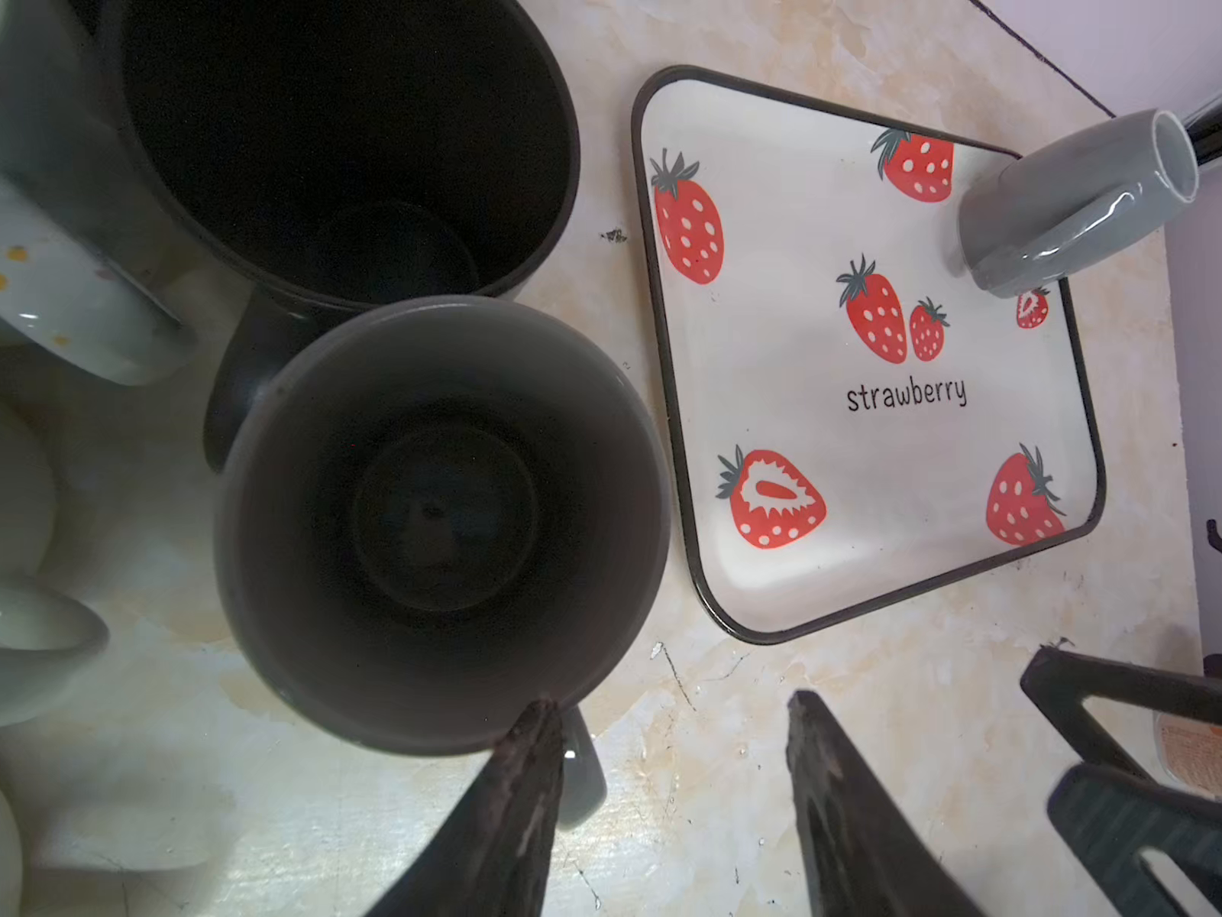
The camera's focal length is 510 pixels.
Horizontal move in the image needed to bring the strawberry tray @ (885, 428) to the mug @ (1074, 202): right.
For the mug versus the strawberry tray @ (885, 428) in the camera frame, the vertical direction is up.
